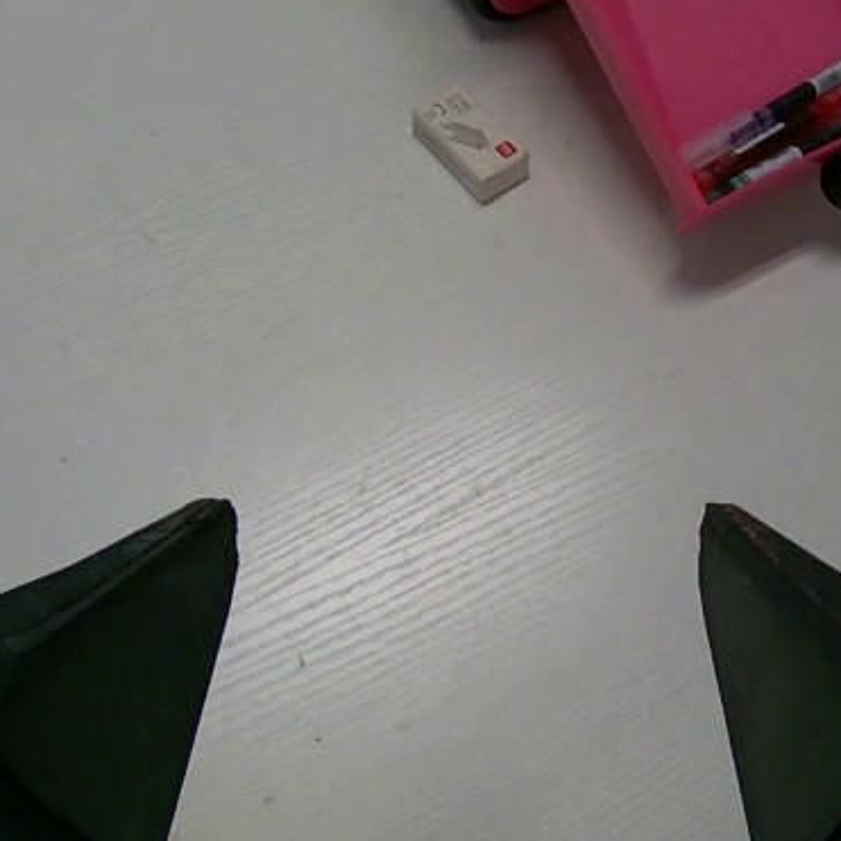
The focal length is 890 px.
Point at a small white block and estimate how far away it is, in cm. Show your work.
Location: (454, 128)
Edge pixels: (432, 105), (514, 186)
Apparent size = √((514 − 432)² + (186 − 105)²) = 115 px
Physical size ≈ 5.6 cm
Distance from the camera = focal length × physical size ÷ apparent size = 890 × 5.6 ÷ 115 = 43.3 cm
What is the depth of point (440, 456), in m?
0.379
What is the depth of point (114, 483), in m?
0.366
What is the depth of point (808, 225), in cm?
43.5
